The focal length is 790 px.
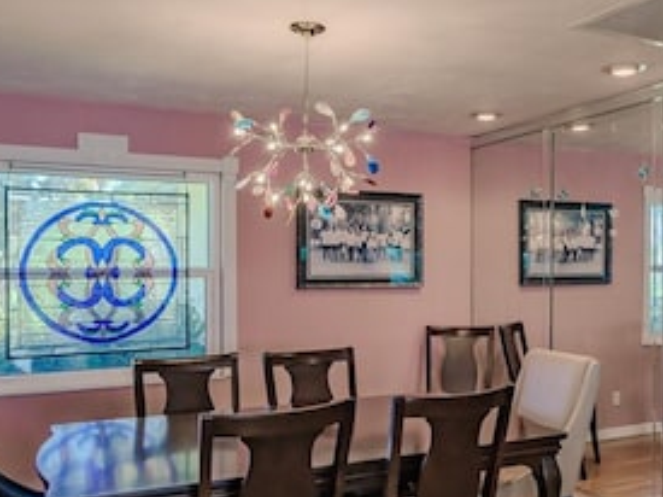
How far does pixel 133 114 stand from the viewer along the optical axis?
186 inches

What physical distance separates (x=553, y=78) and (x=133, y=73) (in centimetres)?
201

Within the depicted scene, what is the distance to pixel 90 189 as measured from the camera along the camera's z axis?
467cm

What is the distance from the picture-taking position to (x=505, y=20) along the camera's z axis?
2.97 meters

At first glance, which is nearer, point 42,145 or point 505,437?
point 505,437

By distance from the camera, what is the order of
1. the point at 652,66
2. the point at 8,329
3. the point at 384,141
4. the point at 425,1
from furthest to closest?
the point at 384,141
the point at 8,329
the point at 652,66
the point at 425,1

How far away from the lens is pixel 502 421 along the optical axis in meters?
2.77

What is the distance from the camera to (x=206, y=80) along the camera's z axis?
4055mm

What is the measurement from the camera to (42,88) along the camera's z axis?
4.35 m

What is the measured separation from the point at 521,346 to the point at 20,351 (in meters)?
3.03

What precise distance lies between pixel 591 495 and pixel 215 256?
268 cm

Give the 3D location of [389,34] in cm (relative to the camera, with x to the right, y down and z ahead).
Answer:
(24, -84, 320)

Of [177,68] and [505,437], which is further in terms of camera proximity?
[177,68]

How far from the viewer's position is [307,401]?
14.2 feet

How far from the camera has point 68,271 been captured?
15.1ft

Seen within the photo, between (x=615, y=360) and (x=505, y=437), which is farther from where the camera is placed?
(x=615, y=360)

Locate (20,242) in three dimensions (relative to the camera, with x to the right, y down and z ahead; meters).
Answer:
(-1.63, -0.02, 4.53)

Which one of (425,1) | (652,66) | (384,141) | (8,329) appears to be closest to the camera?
(425,1)

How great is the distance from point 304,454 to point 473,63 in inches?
78.6

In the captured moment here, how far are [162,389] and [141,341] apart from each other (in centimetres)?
31

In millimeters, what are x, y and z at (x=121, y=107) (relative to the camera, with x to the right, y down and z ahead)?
(-1143, -777, 4701)

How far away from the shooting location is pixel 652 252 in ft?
13.7

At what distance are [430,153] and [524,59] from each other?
6.52 ft
